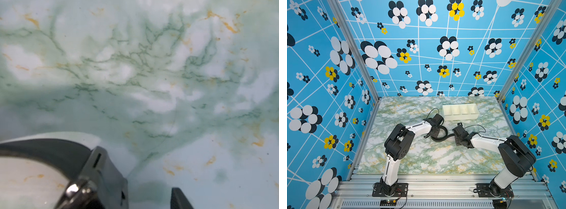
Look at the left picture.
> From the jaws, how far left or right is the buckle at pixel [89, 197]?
Left: 1.6 centimeters
